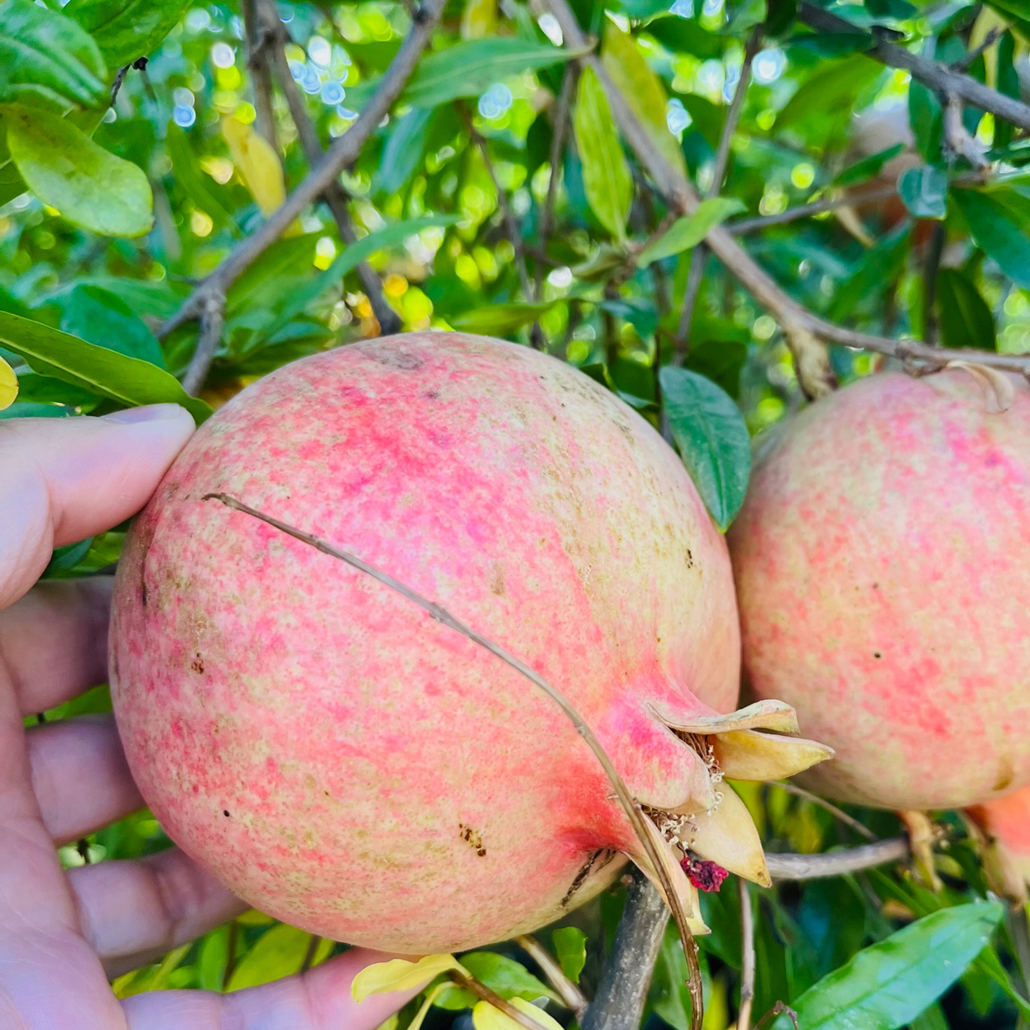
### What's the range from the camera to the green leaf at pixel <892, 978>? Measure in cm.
29.0

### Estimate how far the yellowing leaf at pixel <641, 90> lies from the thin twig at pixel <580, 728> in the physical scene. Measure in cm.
17.2

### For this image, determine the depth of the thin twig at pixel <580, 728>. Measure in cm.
24.0

